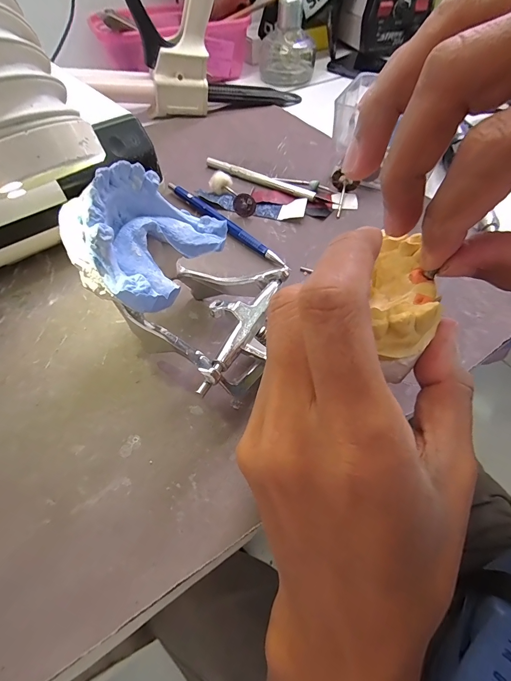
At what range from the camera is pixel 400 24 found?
49.3 cm

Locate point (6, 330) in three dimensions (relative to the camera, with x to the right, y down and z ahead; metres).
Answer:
(-0.157, -0.006, 0.210)

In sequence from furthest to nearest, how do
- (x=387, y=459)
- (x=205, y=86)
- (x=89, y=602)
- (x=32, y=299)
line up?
(x=205, y=86), (x=32, y=299), (x=89, y=602), (x=387, y=459)

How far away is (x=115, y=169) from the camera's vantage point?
0.156m

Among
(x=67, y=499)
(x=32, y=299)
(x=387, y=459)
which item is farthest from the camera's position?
(x=32, y=299)

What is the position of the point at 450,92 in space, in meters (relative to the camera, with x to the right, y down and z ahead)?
(0.053, -0.068, 0.091)

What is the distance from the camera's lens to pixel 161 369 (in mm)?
194

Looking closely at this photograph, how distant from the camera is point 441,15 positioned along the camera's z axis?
0.097 m

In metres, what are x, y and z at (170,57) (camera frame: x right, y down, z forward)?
(-0.089, -0.294, 0.346)

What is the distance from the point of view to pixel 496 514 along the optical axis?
43.7 centimetres

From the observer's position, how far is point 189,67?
0.355 meters

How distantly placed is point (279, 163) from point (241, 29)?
24.5 cm

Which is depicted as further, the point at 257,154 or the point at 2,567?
the point at 257,154

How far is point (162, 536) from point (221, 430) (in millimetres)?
53

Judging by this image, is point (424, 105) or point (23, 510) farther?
point (23, 510)

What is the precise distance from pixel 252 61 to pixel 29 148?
1.654ft

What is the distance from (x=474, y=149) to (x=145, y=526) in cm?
18.3

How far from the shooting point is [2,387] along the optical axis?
0.187 metres

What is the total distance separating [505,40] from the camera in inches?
3.32

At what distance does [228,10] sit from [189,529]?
0.569 m

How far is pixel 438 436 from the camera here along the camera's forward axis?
11.8 centimetres

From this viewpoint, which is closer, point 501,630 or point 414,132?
point 414,132

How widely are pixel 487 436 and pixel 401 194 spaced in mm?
1266
